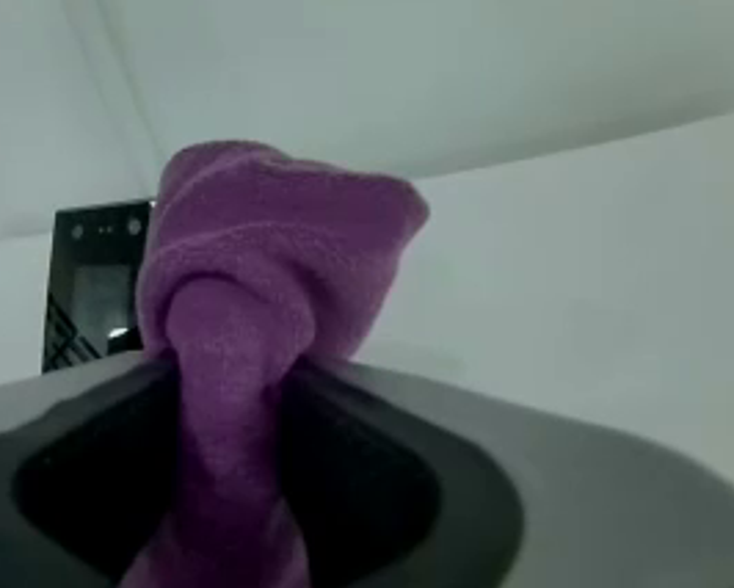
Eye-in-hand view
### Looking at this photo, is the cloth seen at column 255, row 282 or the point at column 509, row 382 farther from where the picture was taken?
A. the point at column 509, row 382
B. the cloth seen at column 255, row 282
A

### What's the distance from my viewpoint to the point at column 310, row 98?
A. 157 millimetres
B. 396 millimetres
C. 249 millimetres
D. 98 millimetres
B

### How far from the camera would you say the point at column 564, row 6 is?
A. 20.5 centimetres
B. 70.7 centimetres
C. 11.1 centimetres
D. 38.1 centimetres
D

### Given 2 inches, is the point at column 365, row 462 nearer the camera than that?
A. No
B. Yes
A

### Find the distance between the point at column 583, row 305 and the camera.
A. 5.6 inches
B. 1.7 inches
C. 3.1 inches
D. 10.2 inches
D

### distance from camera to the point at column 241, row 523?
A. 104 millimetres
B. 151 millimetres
A

